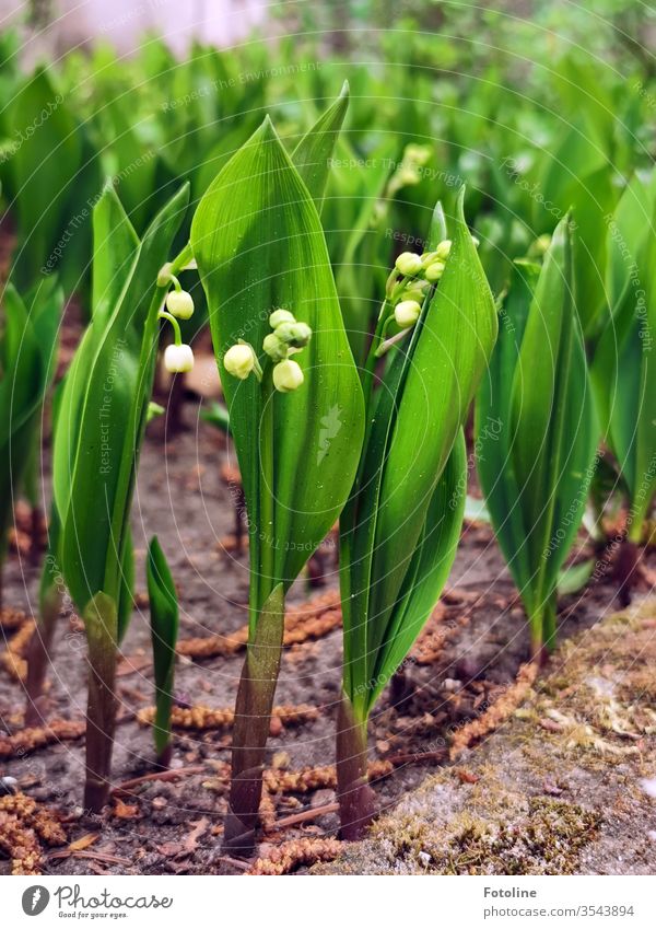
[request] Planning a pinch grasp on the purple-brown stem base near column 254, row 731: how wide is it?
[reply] Around 1.0 centimeters.
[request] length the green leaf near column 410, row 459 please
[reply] Around 14.7 centimeters.
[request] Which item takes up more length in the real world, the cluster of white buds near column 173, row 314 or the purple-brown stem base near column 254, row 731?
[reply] The purple-brown stem base.
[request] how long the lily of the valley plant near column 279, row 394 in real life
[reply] Around 19.8 centimeters.
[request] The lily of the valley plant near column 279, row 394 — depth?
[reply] Around 40.2 centimeters.
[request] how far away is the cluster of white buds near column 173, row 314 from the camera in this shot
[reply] Around 39.6 centimeters.
